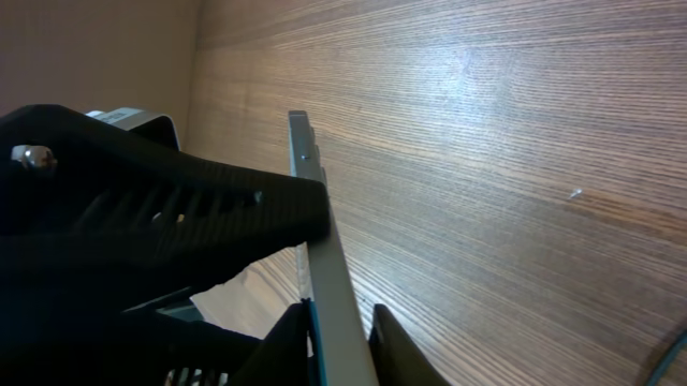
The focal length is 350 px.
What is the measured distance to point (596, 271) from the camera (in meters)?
0.218

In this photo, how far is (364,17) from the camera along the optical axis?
14.29 inches

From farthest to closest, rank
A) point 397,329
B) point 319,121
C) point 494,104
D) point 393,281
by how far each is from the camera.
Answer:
point 319,121 > point 393,281 > point 494,104 > point 397,329

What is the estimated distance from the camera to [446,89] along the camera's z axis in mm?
294

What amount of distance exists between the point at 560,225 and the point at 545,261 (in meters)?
0.027

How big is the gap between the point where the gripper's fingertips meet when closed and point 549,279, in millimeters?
205

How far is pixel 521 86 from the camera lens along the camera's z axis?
0.821ft

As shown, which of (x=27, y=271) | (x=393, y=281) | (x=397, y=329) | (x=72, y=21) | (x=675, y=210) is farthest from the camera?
(x=72, y=21)

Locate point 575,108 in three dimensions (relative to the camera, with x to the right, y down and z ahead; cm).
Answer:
(15.4, -5.5, 22.6)

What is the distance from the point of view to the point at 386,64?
1.120 feet

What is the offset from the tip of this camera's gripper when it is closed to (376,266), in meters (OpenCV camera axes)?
(0.037, 0.040, 0.258)

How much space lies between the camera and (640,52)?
0.663ft

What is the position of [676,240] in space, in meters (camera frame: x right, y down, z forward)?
(0.187, 0.027, 0.192)

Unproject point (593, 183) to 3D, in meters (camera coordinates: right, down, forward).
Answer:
(0.161, -0.005, 0.219)

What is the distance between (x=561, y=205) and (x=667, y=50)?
10.2 centimetres

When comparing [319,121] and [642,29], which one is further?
[319,121]

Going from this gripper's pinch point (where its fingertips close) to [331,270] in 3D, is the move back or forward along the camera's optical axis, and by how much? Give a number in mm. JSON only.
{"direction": "back", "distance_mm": 23}

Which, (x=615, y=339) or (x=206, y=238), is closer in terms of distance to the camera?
(x=206, y=238)

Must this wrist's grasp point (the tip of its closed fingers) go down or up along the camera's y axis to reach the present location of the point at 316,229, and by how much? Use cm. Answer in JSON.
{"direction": "up", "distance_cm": 2.7}

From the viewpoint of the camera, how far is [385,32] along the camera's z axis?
0.341 meters

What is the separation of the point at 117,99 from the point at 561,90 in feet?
2.328

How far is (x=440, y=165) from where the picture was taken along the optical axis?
0.981ft

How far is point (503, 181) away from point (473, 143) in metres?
0.039

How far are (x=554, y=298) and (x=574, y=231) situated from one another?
0.160 feet

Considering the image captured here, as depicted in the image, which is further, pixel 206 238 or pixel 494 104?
pixel 494 104

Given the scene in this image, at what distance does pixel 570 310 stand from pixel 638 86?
0.476 feet

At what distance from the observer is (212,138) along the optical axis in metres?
0.641
